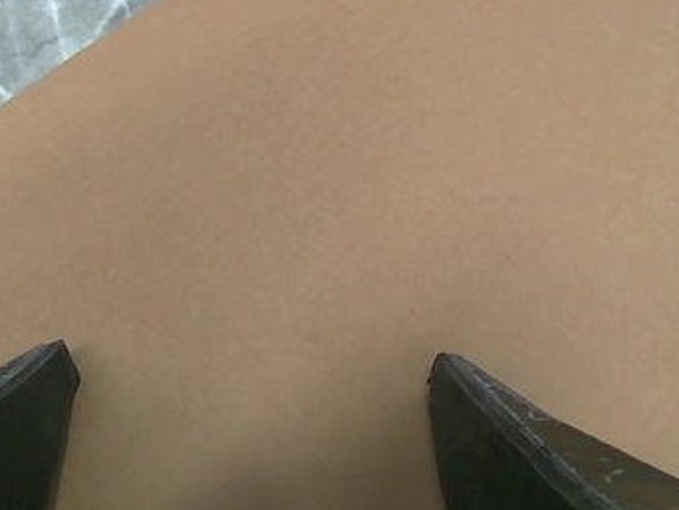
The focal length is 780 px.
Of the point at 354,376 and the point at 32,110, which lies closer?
the point at 354,376

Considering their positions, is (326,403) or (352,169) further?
(352,169)

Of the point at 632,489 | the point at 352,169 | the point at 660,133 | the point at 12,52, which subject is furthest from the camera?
the point at 12,52

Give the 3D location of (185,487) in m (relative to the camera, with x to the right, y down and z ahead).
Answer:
(-0.030, 0.045, 0.147)

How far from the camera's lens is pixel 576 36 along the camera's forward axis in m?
0.229

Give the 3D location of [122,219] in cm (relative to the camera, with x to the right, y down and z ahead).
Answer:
(-5.0, -0.8, 17.6)

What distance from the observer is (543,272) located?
7.45 inches

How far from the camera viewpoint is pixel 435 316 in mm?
178

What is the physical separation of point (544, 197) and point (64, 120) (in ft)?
0.400

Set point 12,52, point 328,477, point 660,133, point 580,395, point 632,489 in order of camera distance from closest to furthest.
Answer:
1. point 632,489
2. point 328,477
3. point 580,395
4. point 660,133
5. point 12,52

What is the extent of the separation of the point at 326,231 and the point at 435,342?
3.6 cm

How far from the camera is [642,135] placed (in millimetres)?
216

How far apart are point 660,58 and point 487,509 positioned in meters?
0.165

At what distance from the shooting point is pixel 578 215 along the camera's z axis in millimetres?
199

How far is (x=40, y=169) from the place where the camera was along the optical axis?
180 millimetres

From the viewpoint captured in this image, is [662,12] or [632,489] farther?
[662,12]

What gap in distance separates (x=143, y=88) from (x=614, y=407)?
5.36 inches

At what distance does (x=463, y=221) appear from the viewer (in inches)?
7.58

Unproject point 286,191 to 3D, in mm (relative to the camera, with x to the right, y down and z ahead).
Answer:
(-13, -15, 188)

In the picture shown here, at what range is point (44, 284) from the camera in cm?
16.5

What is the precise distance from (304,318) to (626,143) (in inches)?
4.09

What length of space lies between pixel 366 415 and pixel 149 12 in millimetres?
126

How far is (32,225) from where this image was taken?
0.564ft
